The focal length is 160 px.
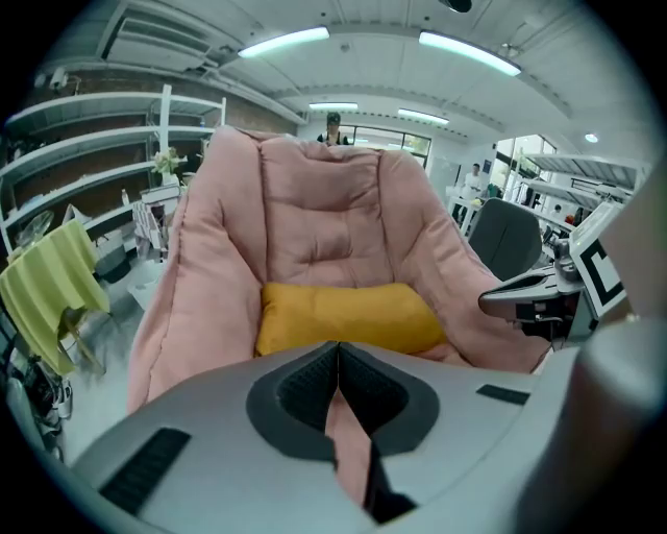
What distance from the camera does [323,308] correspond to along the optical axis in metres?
0.230

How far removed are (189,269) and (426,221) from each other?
51.7 centimetres

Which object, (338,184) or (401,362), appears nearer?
(401,362)

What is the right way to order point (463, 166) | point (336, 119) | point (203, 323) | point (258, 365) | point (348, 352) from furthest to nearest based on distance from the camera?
1. point (463, 166)
2. point (336, 119)
3. point (203, 323)
4. point (348, 352)
5. point (258, 365)

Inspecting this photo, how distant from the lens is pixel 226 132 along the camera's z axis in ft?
0.899

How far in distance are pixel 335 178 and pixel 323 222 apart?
12.5cm

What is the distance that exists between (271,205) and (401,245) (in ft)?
1.219

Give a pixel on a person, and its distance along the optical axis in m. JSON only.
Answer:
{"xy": [334, 125], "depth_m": 1.533}

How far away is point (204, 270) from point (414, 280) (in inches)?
17.31

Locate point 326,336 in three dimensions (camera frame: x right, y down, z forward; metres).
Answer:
(-0.012, 0.101, 0.207)

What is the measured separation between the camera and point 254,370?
2.55 inches

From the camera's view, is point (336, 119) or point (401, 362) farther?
point (336, 119)

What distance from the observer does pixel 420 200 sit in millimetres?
402

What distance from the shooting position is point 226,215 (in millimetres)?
252

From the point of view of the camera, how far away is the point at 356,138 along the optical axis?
4.140 meters

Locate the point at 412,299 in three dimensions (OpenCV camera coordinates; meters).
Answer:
(0.153, 0.073, 0.294)

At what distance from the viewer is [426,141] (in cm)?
369.9

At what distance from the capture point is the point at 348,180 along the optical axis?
41.6 centimetres
